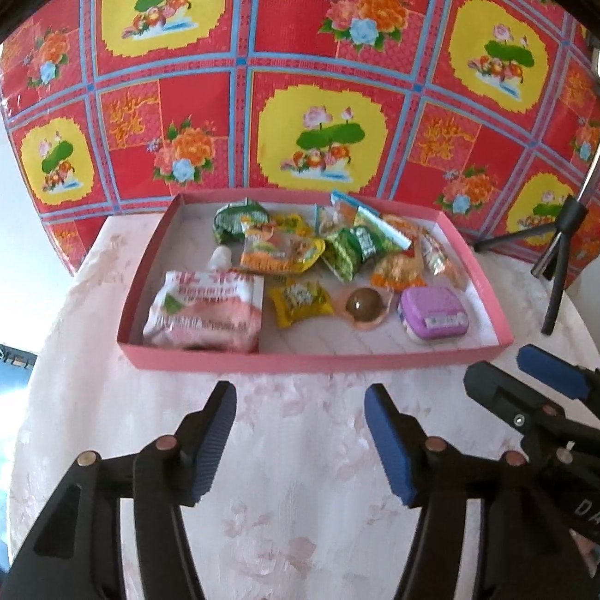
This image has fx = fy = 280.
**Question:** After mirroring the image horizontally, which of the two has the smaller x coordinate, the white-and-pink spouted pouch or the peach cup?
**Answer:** the peach cup

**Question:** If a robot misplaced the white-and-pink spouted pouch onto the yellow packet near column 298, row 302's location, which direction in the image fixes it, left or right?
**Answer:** left

